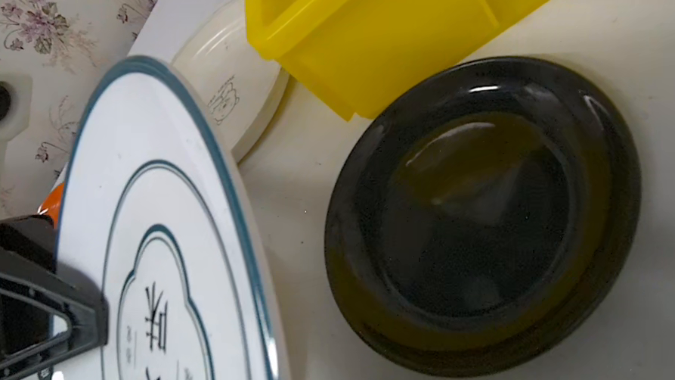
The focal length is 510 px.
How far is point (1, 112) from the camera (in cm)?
22.7
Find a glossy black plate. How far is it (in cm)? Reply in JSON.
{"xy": [484, 218], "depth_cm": 24.0}
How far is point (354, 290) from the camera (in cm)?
25.6
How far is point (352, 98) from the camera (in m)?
0.307
